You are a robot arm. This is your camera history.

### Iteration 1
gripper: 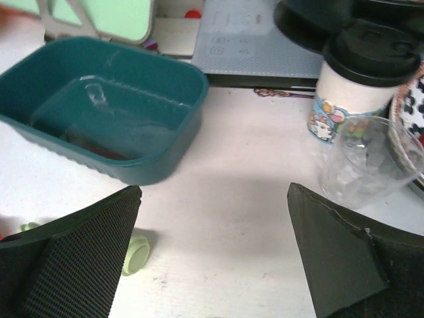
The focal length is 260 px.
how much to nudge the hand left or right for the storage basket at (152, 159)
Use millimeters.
Left by 51mm.

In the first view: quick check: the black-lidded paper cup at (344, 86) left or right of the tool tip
Right.


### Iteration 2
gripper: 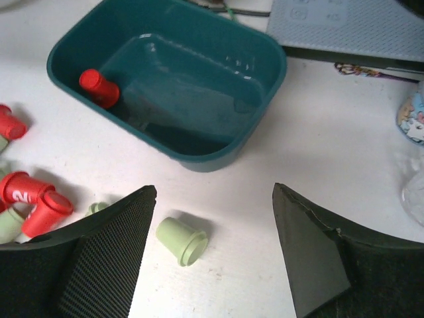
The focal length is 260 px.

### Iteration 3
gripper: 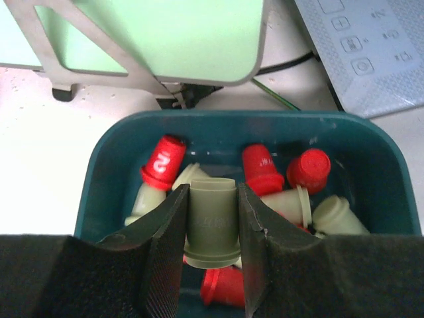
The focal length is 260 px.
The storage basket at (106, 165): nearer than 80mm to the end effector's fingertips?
No.

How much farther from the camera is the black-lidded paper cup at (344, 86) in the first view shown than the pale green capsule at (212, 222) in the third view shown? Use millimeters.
127mm.

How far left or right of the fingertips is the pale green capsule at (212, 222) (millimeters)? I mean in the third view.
Right by 5mm.

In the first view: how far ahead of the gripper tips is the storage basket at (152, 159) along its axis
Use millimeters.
73mm.

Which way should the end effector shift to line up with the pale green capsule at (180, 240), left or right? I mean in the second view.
Left.

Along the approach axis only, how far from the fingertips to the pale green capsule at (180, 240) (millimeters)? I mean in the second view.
11mm.

